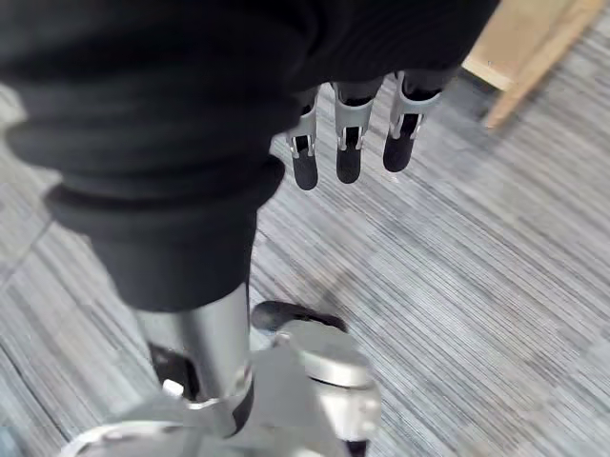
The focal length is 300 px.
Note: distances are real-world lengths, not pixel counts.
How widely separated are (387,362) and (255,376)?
43.3cm

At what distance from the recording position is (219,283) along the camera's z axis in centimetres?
6.4

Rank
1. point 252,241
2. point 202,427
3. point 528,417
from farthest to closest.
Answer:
point 528,417, point 202,427, point 252,241

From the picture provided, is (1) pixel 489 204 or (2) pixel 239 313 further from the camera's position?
(1) pixel 489 204

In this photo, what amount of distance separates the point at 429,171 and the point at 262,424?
1.776 ft

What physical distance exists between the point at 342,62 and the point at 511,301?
0.59 meters

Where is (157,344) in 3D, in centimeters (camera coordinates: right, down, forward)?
(-3.0, 2.3, 6.8)

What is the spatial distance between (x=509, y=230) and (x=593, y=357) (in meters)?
0.24

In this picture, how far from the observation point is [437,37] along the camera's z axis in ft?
0.22

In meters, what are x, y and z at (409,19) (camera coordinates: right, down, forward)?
(0.024, -0.046, 0.062)

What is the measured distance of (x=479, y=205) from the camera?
1.769ft

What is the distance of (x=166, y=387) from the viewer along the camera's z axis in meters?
0.08

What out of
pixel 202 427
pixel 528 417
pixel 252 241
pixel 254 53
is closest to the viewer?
pixel 254 53

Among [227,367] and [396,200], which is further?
[396,200]

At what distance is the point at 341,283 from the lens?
21.69 inches

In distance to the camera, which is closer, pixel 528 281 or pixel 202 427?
pixel 202 427

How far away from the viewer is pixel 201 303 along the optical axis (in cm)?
6.4

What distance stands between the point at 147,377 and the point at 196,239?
604 millimetres

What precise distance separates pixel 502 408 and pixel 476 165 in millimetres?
419

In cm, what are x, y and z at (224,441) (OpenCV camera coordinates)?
(-2.3, 7.0, 10.6)

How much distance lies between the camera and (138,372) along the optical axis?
55.4cm

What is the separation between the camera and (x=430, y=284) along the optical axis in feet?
1.76

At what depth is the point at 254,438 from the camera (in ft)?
0.40
